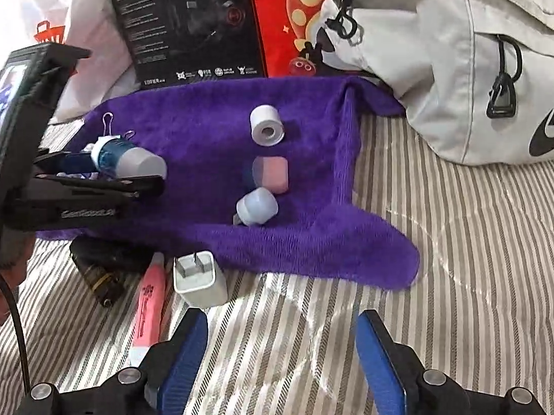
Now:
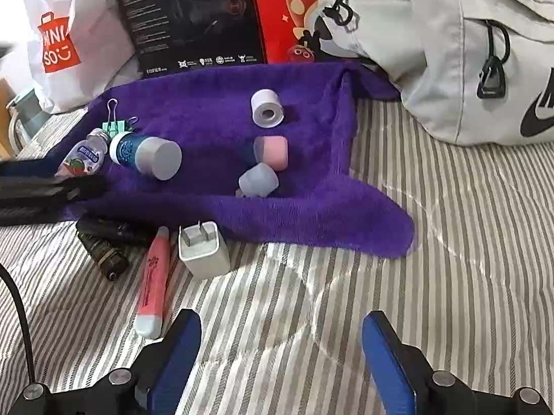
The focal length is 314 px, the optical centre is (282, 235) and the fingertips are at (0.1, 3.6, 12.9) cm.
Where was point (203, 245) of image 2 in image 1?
[199, 277]
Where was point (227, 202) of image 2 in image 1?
[224, 231]
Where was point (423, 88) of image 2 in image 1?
[430, 106]
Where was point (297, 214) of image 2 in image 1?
[297, 246]
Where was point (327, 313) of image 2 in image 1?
[328, 348]
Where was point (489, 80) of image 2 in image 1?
[499, 99]
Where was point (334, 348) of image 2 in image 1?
[334, 384]
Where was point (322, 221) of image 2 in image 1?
[324, 253]
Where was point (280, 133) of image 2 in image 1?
[280, 154]
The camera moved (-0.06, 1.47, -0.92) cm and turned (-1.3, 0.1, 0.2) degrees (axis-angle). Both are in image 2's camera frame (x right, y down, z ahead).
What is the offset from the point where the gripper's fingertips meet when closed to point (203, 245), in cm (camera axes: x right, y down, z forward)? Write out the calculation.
Same point in image 1: (199, 277)
Lens distortion: small
Corrected for the turn = (199, 277) rotated by (1.3, -0.1, -0.2) degrees = (199, 270)
Parallax in y = 270 - 245 = 25 px
Pixels from centre = 270 - 235 = 35 px
Depth = (focal length * move down - pixels from centre * move ahead) / parallax = (314 * 1.47 - 35 * (-0.92)) / 25 = (461.58 - (-32.2)) / 25 = 493.78 / 25 = 19.8 cm
Right of the camera = (x - centre x) * depth / focal length = (203 - 282) * 19.8 / 314 = -5.0 cm
Down from the camera = (y - centre y) * depth / focal length = (245 - 235) * 19.8 / 314 = 0.6 cm
Offset = (right, down, depth) - fingertips = (-5.0, 0.6, 19.8) - (0.1, 3.6, 12.9) = (-5.1, -3.0, 6.9) cm
Between the fingers? no
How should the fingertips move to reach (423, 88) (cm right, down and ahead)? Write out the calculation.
Same point in image 1: (430, 106)
Lens distortion: too large to triangulate
Depth ~ 23.2 cm
Right of the camera ~ 12.3 cm
Down from the camera ~ -12.8 cm
Offset = (right, down, depth) - fingertips = (12.3, -12.8, 23.2) - (0.1, 3.6, 12.9) = (12.2, -16.4, 10.3) cm
Between the fingers? no
